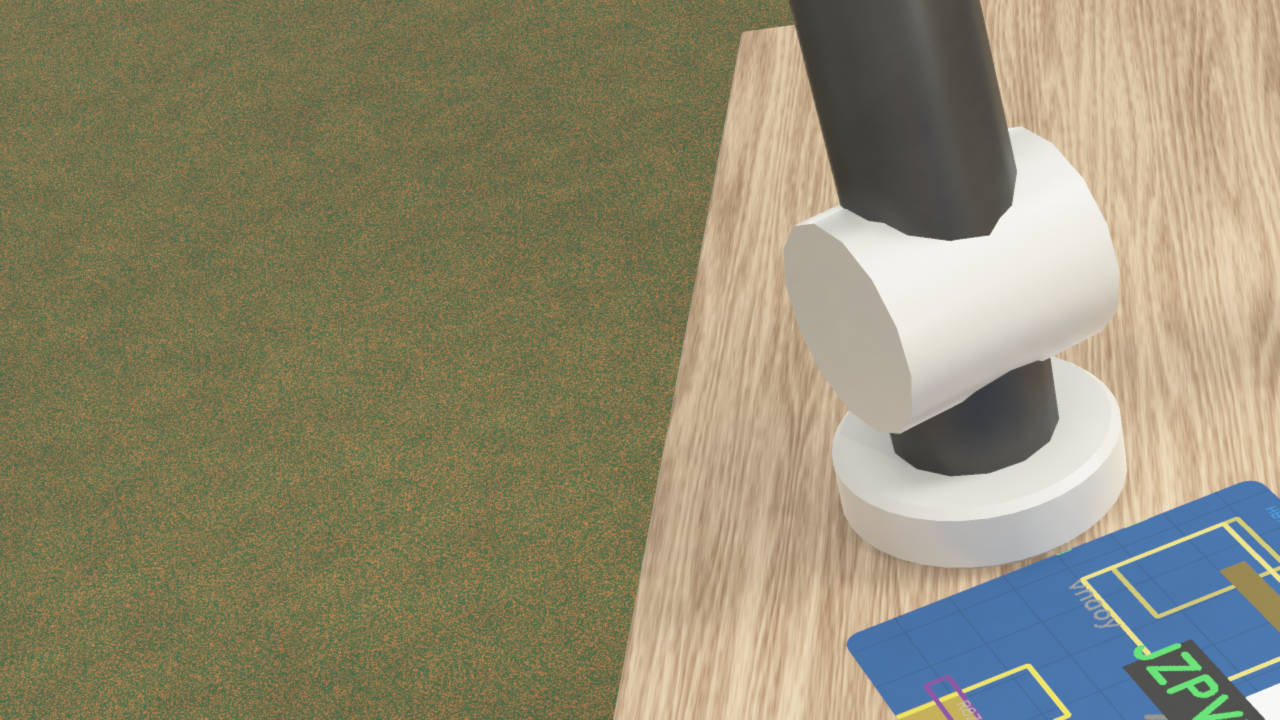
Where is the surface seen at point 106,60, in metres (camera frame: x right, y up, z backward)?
(-0.736, 0.413, -3.523)

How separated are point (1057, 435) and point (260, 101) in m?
2.253

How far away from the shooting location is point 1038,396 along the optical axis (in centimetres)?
117.3

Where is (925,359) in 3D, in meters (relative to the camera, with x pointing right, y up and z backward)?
(0.124, 0.000, -1.111)

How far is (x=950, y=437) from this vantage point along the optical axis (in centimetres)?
117.0

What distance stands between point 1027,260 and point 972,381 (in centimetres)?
5.9

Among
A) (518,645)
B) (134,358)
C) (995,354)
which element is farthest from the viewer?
(134,358)

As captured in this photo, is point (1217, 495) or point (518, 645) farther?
point (518, 645)

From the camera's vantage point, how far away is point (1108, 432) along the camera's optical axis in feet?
3.889

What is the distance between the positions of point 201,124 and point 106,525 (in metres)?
0.881

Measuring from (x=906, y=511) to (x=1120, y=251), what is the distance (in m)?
0.282

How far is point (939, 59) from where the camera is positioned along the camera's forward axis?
1084mm

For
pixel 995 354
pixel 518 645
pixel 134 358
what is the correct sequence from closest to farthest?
pixel 995 354, pixel 518 645, pixel 134 358

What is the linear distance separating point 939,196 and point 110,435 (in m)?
1.723

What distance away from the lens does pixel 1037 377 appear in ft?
3.833

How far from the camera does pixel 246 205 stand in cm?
306.4

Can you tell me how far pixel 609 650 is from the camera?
2207 millimetres

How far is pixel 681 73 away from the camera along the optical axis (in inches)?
122.85

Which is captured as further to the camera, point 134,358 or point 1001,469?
point 134,358

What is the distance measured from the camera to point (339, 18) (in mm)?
3479

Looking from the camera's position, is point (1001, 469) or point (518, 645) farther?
point (518, 645)

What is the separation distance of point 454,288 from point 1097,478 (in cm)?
167.6

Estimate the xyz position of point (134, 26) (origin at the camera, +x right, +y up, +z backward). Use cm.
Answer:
(-71.3, 47.0, -360.5)
